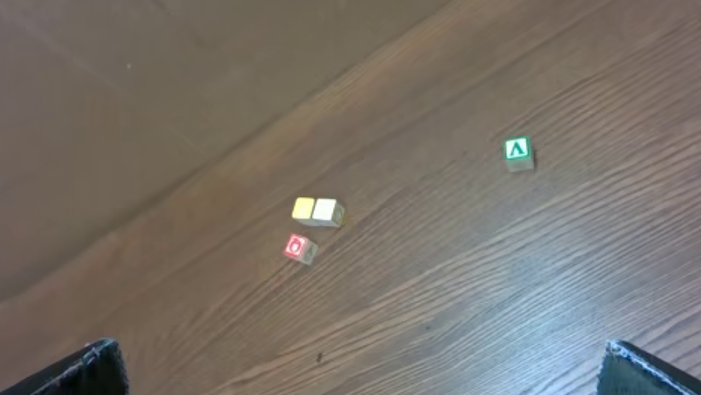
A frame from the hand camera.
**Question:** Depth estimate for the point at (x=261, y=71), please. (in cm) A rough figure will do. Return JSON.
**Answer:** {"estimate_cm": 75}

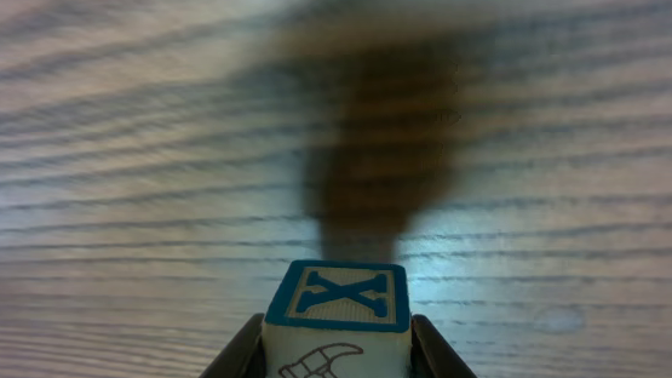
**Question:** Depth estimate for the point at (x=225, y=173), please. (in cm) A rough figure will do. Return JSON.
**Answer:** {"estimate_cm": 12}

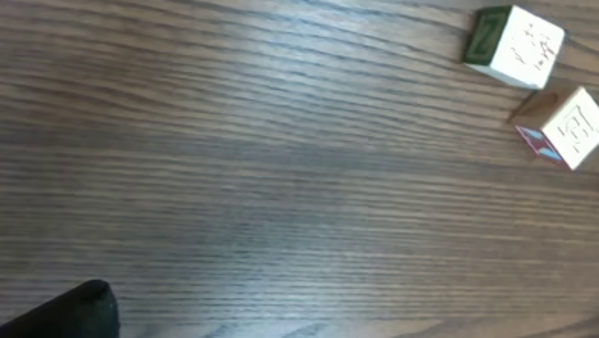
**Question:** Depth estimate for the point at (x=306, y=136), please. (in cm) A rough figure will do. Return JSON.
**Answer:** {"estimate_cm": 24}

